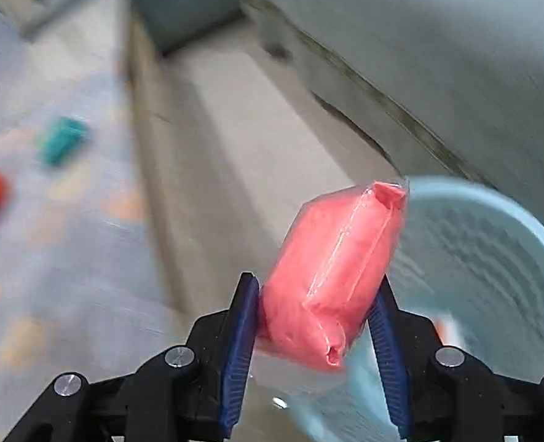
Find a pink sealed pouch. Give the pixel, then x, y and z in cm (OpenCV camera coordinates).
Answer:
(339,275), at (1.8, 1.5, 10.2)

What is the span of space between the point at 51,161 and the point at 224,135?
2.037ft

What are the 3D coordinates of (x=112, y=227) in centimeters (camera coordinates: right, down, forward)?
(-11.1, 0.6, 24.6)

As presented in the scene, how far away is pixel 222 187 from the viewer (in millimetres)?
812

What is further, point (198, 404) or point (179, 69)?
point (179, 69)

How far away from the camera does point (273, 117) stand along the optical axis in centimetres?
89.2

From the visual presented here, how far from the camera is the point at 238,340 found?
88 mm

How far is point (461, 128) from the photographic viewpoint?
0.361m

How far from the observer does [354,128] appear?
776 mm

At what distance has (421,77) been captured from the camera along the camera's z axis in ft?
1.241

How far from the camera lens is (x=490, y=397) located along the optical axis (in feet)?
0.198

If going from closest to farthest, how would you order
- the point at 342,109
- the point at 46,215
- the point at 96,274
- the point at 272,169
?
the point at 96,274, the point at 46,215, the point at 342,109, the point at 272,169

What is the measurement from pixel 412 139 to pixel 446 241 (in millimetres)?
179

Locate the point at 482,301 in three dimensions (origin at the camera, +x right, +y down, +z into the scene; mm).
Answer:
(248, 101, 395)

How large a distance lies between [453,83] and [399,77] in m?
0.111

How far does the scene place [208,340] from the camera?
0.088m

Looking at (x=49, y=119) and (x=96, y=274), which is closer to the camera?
(x=96, y=274)

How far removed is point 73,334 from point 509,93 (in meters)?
0.370
